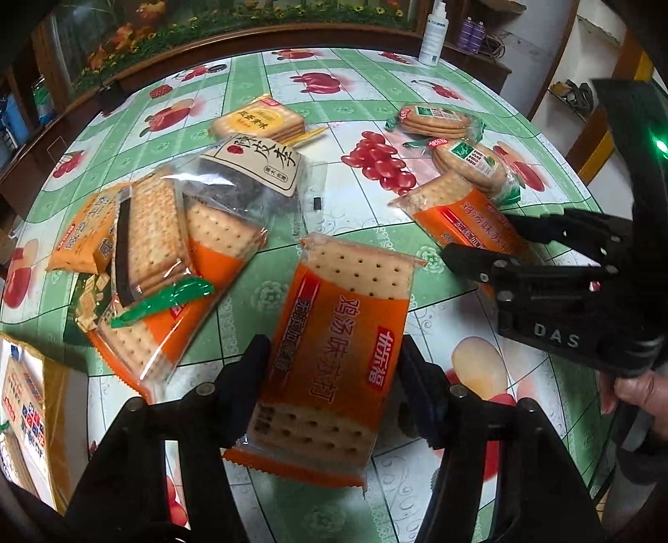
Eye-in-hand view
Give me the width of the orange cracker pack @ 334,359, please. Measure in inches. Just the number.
2.1
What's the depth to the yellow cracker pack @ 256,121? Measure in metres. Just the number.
0.183
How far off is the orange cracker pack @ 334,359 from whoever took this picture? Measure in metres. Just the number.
0.101
